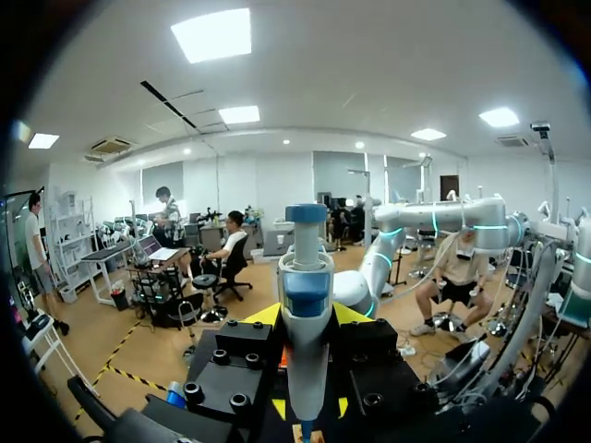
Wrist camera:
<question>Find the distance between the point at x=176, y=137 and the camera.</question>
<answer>9.6 ft</answer>
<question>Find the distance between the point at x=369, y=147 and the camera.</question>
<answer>15.2 ft</answer>
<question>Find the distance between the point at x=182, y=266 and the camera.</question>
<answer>9.4 ft</answer>
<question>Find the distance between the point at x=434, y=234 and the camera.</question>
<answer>9.2 ft</answer>
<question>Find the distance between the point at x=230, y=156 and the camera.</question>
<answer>15.6 ft</answer>
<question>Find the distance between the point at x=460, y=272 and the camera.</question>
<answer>4.2 ft</answer>
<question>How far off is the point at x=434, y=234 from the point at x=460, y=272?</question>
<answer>5.7 ft</answer>
